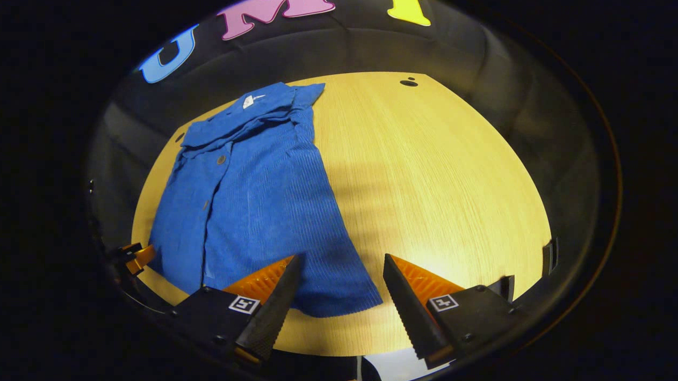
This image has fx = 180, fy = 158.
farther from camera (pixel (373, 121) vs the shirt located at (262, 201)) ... Pixel (373, 121).
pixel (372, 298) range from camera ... 14.8 centimetres.
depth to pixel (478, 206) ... 20.1 centimetres.
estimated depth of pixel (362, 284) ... 15.6 centimetres.
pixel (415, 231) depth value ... 20.0 centimetres.
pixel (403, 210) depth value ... 21.7 centimetres.
